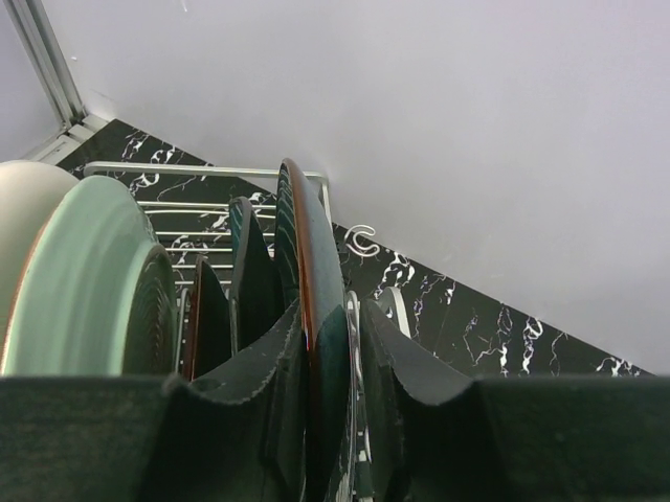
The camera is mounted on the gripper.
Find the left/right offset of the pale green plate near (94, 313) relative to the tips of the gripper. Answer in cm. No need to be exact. left: 8
